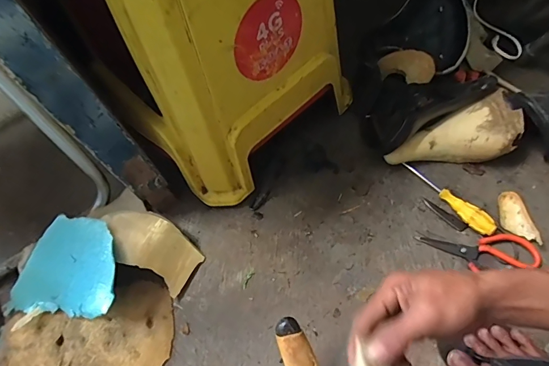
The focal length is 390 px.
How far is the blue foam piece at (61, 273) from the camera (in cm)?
59.8
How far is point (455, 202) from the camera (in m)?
0.673
